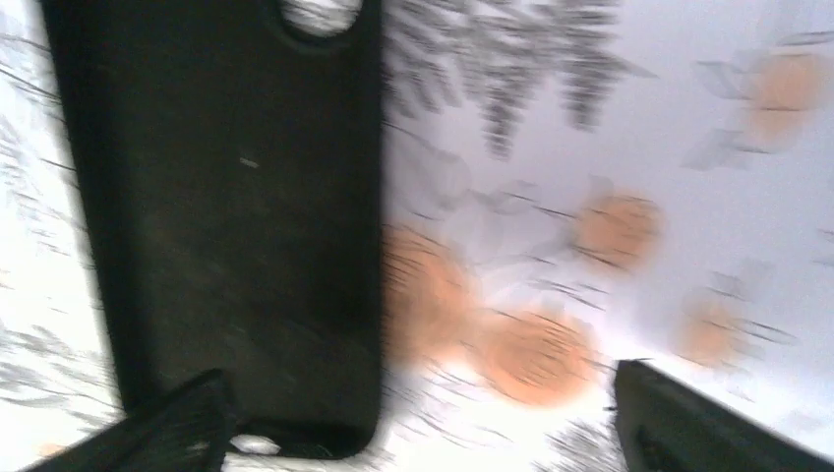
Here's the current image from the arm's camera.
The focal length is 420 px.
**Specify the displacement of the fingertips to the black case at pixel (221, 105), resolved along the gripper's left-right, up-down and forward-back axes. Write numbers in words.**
left by five centimetres / up by six centimetres / forward by three centimetres

